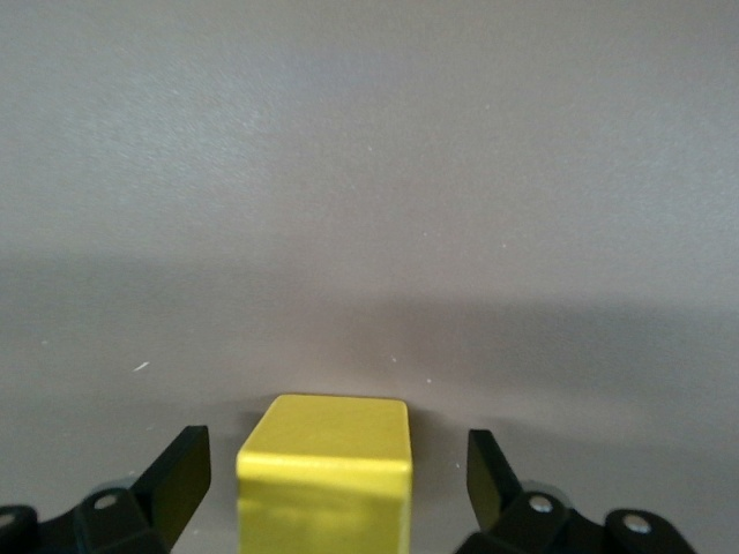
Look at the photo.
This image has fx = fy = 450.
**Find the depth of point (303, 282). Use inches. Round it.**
7 in

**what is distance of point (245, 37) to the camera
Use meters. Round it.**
0.16 m

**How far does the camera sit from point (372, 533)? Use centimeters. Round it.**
13 cm

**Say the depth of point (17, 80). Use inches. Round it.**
6 in

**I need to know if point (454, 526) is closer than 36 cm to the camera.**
yes

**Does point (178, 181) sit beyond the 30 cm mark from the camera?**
no

